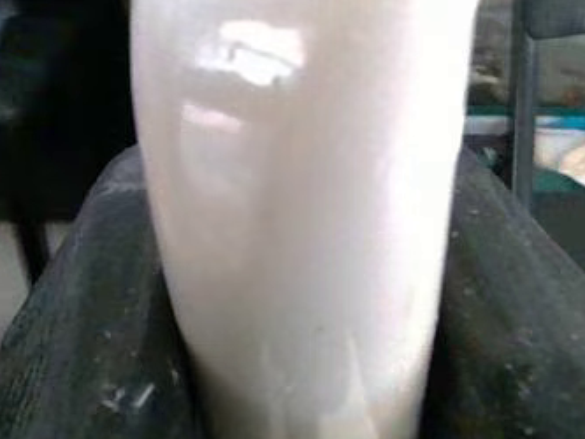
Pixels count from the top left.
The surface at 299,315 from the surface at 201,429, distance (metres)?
~0.019 m
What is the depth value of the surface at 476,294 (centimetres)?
~6.4 cm
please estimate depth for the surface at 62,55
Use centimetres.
~78.5 cm
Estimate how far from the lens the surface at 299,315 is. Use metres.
~0.057 m
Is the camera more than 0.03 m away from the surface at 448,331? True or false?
true
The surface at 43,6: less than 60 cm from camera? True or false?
false
